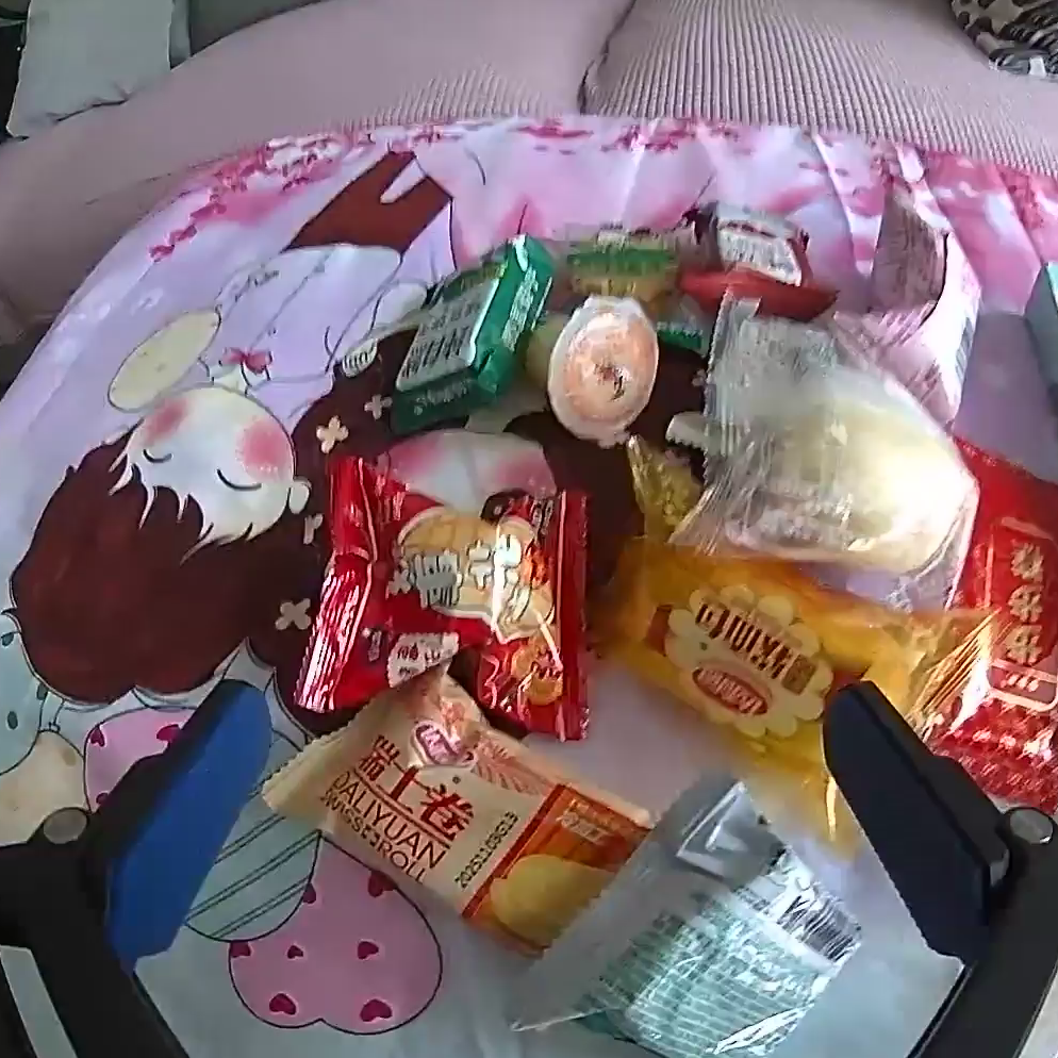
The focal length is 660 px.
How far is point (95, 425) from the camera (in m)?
0.259
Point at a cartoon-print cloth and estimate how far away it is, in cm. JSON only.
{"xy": [122, 548], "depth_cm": 22.1}
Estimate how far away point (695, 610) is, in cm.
14.6
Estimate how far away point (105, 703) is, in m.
0.186
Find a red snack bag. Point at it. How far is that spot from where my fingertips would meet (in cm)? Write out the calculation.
Where the fingertips would meet: pixel (542, 670), depth ≈ 13.1 cm
Red snack bag: pixel (425, 582), depth ≈ 15.7 cm
Forward = object depth - fingertip depth = 15.7 - 13.1 = 2.6 cm
Right of the fingertips ≈ -2.9 cm
Down from the fingertips ≈ -1.5 cm
Distance = sqrt(forward^2 + right^2 + down^2) = sqrt(2.6^2 + (-2.9)^2 + (-1.5)^2) = 4.2 cm
